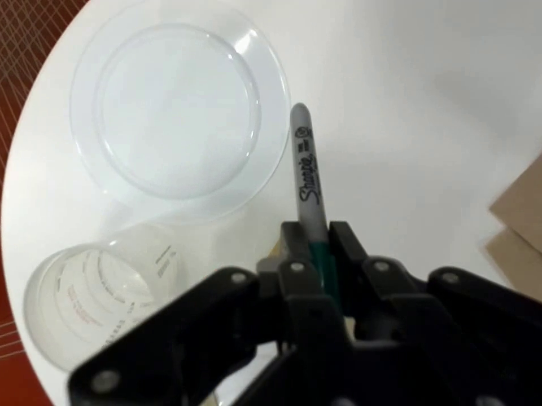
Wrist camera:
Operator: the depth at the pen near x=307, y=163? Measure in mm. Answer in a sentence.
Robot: The pen near x=307, y=163 lies at roughly 188 mm from the camera.
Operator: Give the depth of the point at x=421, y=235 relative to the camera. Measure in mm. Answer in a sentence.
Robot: The camera sees the point at x=421, y=235 at a depth of 361 mm.
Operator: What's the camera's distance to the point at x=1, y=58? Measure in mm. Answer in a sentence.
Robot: From the viewpoint of this photo, the point at x=1, y=58 is 593 mm away.
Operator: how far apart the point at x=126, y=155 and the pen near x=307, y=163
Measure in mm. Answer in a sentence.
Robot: The point at x=126, y=155 and the pen near x=307, y=163 are 217 mm apart.
